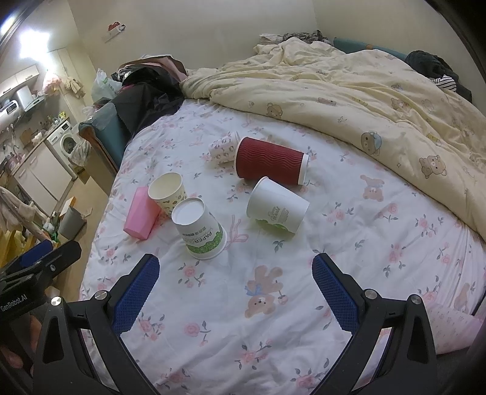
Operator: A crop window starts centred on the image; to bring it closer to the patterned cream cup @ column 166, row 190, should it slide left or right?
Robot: Left.
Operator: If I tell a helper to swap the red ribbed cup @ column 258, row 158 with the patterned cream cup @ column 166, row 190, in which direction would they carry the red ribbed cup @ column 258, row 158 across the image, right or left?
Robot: Left.
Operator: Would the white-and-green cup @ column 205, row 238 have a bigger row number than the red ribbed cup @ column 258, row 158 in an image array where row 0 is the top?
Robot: Yes.
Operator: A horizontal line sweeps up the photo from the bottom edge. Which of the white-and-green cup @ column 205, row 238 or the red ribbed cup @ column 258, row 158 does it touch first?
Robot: The white-and-green cup.
